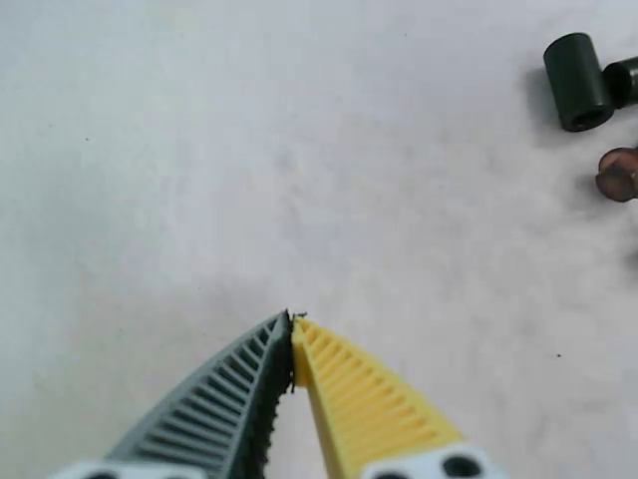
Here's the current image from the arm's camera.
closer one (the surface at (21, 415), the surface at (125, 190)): The surface at (21, 415).
